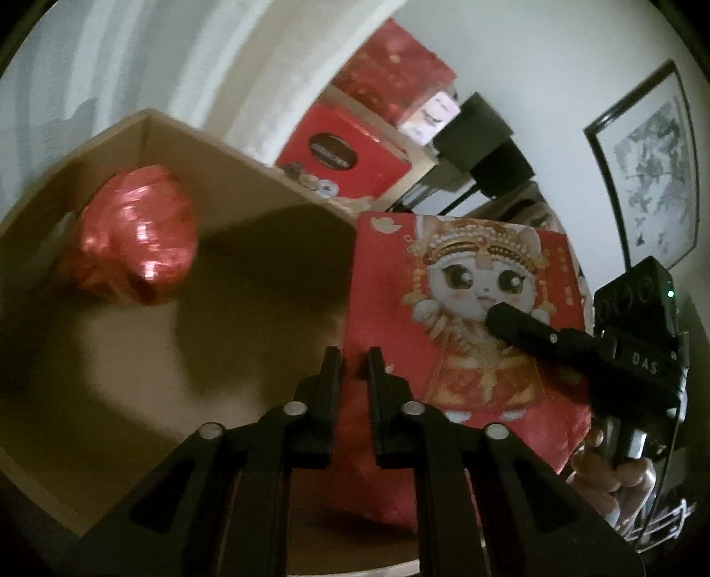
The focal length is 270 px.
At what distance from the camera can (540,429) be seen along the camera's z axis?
10.2 centimetres

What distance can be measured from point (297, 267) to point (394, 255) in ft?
0.375

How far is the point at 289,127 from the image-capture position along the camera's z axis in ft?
0.837

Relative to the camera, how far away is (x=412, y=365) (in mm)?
128

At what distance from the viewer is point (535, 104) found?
71.5 centimetres

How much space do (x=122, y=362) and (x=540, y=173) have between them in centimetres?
140.7

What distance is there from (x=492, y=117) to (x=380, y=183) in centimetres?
40.0

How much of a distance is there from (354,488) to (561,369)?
4.93 inches

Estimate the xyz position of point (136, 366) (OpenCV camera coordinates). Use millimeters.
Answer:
(-162, 61, 152)

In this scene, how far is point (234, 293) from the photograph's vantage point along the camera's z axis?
236 millimetres

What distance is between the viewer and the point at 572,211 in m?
1.031

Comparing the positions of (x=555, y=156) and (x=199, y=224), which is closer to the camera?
(x=199, y=224)

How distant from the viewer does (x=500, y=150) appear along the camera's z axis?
0.799 meters

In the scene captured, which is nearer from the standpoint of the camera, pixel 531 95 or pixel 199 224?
pixel 199 224

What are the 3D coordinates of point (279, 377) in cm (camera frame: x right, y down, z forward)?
(-6.4, 8.0, 22.5)

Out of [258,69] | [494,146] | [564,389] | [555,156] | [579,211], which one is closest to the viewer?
[564,389]

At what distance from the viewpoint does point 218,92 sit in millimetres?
186

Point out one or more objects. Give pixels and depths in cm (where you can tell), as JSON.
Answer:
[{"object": "dark oval label", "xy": [342, 156], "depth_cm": 54.9}, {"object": "golden headdress", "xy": [483, 244], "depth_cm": 15.2}, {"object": "framed ink painting", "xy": [652, 178]}, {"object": "brown cardboard box", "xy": [249, 178], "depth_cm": 17.7}]
